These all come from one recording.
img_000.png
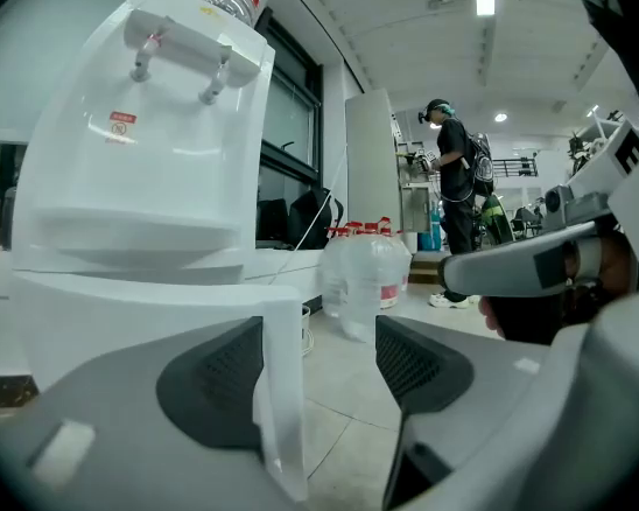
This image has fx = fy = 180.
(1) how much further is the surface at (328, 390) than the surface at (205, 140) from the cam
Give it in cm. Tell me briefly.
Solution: 25.8 centimeters behind.
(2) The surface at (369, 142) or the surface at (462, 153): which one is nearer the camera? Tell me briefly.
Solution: The surface at (462, 153) is nearer.
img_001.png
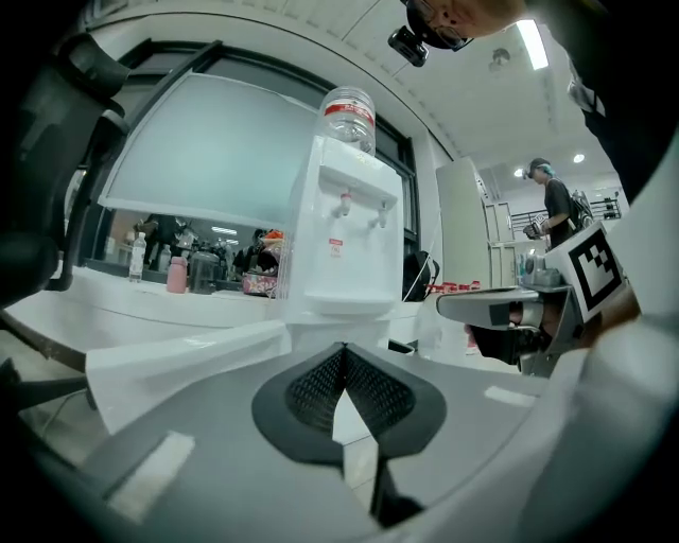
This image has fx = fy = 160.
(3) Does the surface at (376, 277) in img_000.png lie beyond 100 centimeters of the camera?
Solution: No.
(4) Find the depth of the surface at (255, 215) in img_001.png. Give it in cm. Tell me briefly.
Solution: 86.1 centimeters.
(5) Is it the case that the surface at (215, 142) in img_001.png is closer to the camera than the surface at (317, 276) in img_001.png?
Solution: No.
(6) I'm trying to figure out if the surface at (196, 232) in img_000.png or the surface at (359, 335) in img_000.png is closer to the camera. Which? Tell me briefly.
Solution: The surface at (196, 232) in img_000.png is nearer the lens.
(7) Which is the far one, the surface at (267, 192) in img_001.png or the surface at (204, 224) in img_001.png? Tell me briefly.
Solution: The surface at (267, 192) in img_001.png is the farther one.
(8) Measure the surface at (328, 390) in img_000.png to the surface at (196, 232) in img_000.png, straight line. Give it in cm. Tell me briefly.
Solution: I get 52.3 centimeters.
